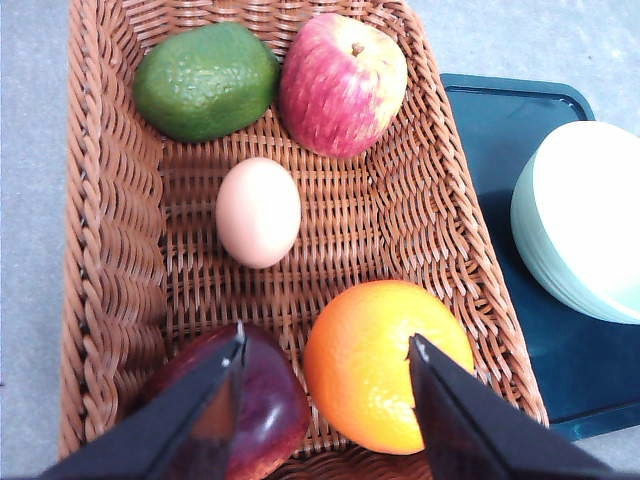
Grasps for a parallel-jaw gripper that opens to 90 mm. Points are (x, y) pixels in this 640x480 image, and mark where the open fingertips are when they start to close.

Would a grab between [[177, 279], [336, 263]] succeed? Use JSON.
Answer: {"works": false, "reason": "slips"}

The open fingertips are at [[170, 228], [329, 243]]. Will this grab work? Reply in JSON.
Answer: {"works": true}

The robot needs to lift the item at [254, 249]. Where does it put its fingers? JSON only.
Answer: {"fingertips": [[192, 223], [311, 224]]}

